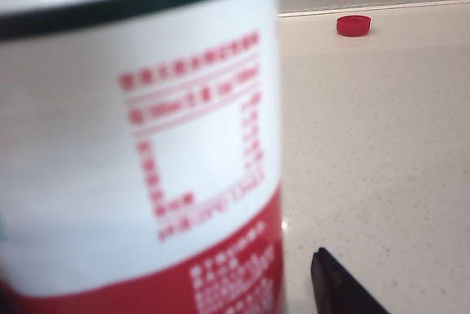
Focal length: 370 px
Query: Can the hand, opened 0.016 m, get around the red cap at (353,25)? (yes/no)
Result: no
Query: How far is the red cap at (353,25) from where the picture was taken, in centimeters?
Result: 38.6 cm
